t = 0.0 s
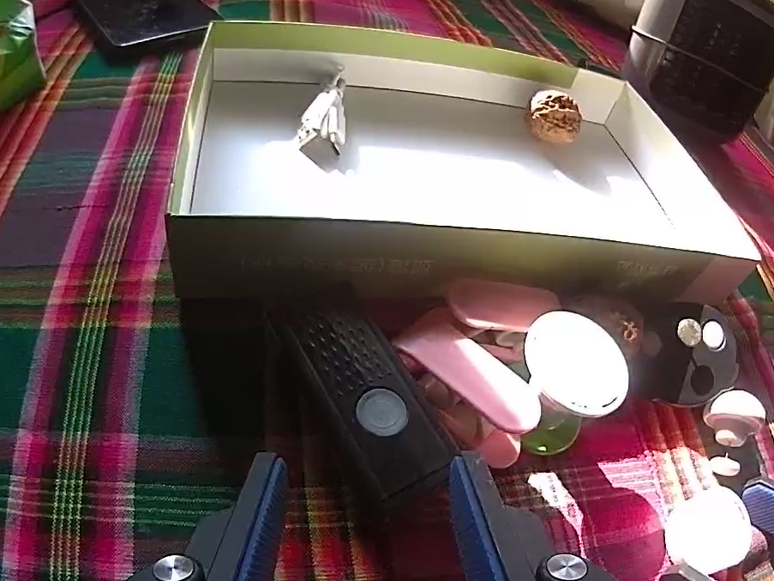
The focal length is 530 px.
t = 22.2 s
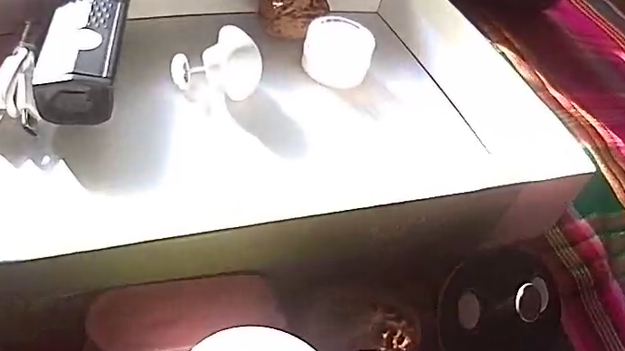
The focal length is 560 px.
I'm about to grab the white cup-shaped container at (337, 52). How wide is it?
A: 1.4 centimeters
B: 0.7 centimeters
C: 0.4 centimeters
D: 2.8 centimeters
D
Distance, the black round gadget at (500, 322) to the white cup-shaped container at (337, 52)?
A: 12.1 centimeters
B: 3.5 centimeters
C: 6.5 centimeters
A
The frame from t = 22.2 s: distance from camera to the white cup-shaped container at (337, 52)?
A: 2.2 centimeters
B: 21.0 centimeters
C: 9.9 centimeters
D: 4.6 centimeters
B
